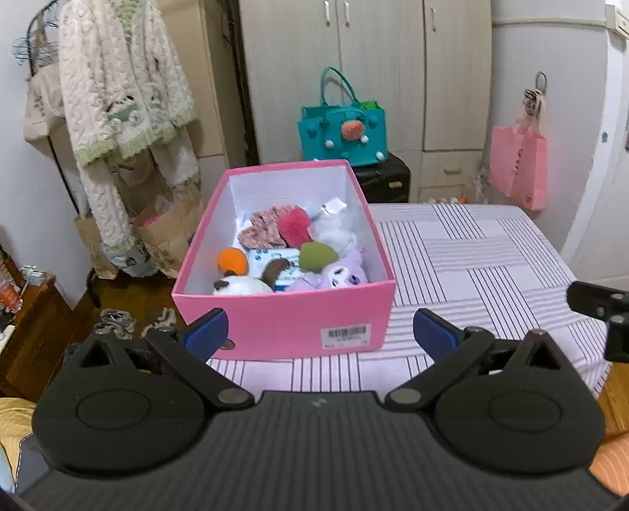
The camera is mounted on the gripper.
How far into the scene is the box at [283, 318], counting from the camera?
about 25.5 cm
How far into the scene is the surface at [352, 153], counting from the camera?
about 95.6 cm
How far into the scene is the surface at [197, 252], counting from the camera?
about 30.9 cm
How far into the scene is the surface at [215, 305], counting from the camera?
about 24.0 cm
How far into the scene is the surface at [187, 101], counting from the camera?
about 91.5 cm
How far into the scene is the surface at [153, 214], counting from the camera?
about 105.8 cm
